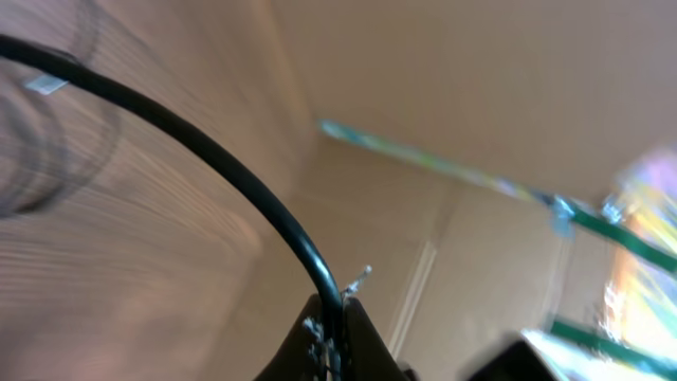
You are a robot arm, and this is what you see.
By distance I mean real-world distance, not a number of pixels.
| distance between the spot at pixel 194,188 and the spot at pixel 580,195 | 84.6 cm |
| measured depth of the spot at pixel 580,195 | 79.2 cm |
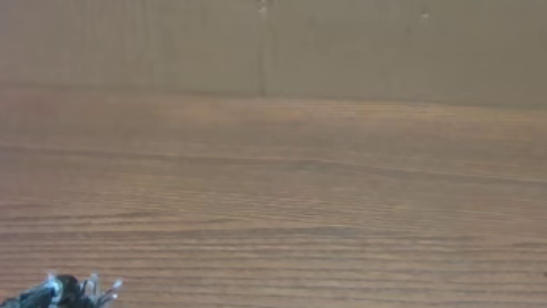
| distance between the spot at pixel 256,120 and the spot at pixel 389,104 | 16.0 cm |
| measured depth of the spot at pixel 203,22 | 63.3 cm |
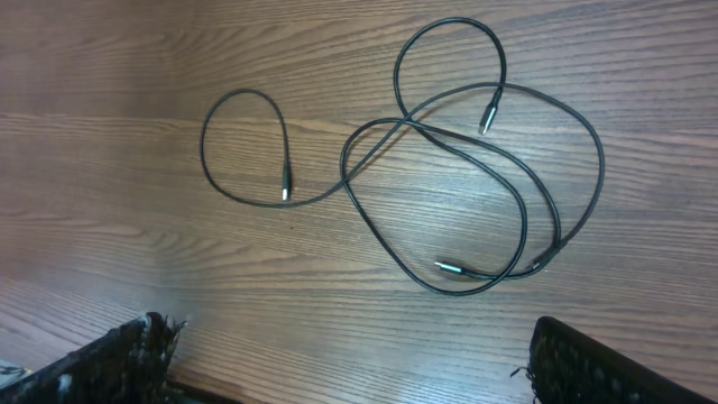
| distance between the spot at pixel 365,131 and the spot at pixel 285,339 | 27.1 cm |
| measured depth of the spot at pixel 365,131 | 41.8 cm |
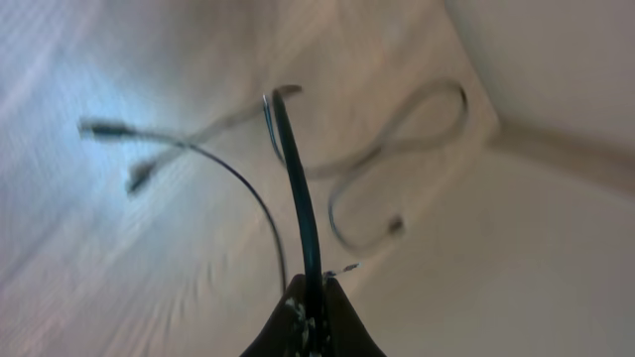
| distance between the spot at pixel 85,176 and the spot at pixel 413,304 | 48.9 cm |
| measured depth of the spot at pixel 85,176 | 33.7 cm |
